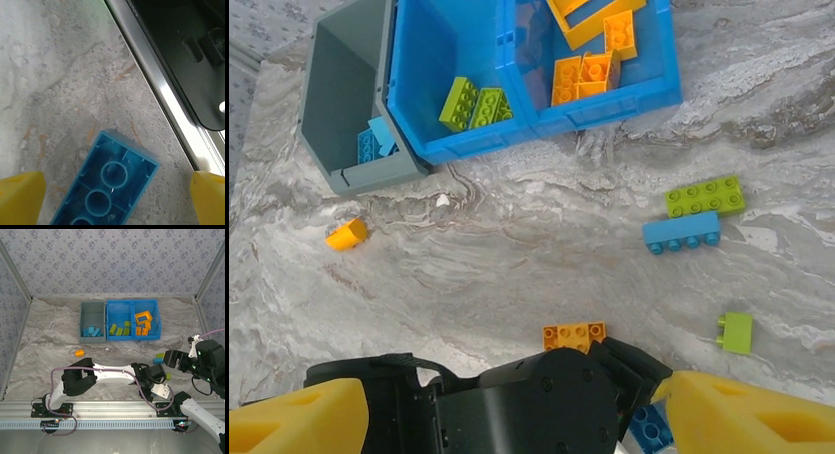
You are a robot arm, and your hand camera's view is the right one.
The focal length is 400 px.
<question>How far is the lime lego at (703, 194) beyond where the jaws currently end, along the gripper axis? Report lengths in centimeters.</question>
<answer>27.5 cm</answer>
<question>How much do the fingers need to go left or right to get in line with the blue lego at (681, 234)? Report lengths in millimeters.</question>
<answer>Right 150 mm</answer>
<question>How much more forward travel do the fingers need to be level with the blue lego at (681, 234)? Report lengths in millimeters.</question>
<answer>250 mm</answer>
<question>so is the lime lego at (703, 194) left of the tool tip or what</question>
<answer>No</answer>
